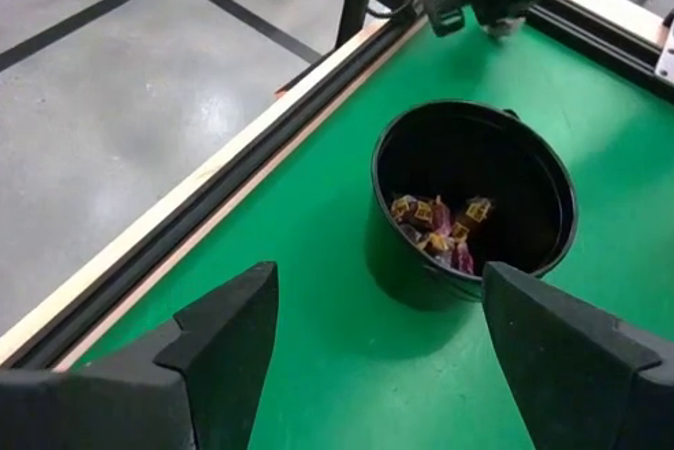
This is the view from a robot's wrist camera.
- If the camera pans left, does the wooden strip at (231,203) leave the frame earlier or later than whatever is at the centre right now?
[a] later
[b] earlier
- a
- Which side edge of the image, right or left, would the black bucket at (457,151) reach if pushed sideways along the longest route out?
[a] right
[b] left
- b
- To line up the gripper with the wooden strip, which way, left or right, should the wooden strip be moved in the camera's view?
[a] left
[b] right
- b
